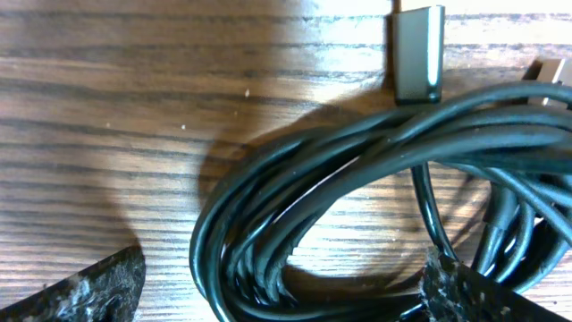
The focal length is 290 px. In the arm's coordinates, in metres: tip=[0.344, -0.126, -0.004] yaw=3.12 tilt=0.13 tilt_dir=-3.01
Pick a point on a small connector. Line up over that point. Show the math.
Small connector: pixel (555, 74)
Going straight down, the gripper lands at: (284, 264)
Error right in the image ≈ 0.072 m
Error up in the image ≈ 0.060 m
Image right, in the arm's axes = (cos(yaw), sin(yaw)) = (cos(3.12), sin(3.12)) = (-1.000, 0.022)
Image up, in the arm's axes = (-sin(yaw), cos(yaw)) = (-0.022, -1.000)
Move = error right × image right + error up × image up = 0.072 × (-1.000, 0.022) + 0.060 × (-0.022, -1.000) = (-0.073, -0.058) m
New position = tip + move = (0.344, -0.126) + (-0.073, -0.058) = (0.271, -0.184) m
Length of the move = √((-0.073)² + (-0.058)²) = 0.093 m
Lined up before moving (within 0.02 m)? 0.093 ≥ 0.02, so no
